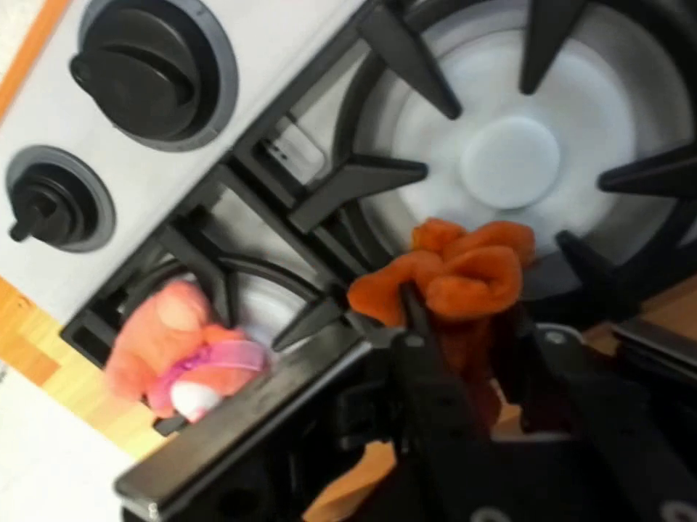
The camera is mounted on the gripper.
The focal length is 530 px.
Taking pixel (221, 325) as the reference, pixel (58, 442) is farther away by 1.047 m.
The camera sees the orange plush toy at (475, 278) at a depth of 0.150 m.
As the crow flies, the orange plush toy at (475, 278) to pixel (58, 442) is 1.380 m.
Measured from the camera, pixel (488, 162) is 0.161 m away.
